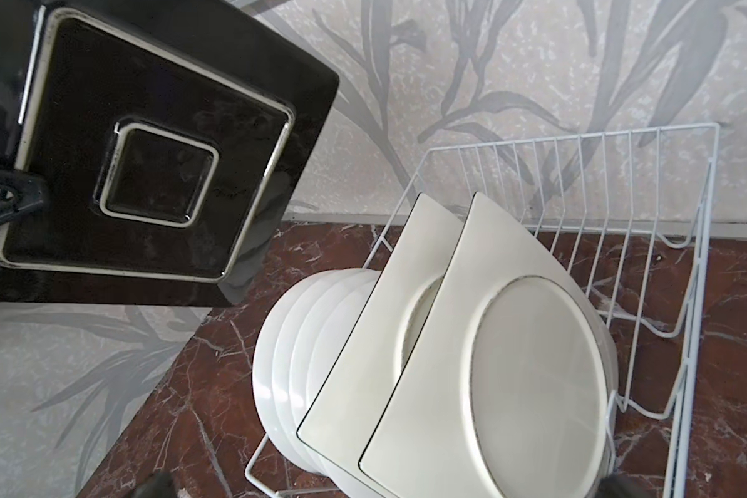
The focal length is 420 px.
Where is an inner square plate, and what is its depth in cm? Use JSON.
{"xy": [116, 89], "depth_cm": 22.8}
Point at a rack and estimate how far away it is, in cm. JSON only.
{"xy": [613, 196], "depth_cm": 52.5}
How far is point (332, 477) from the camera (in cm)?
35.5
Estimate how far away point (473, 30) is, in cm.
46.7
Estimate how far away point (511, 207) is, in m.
0.625
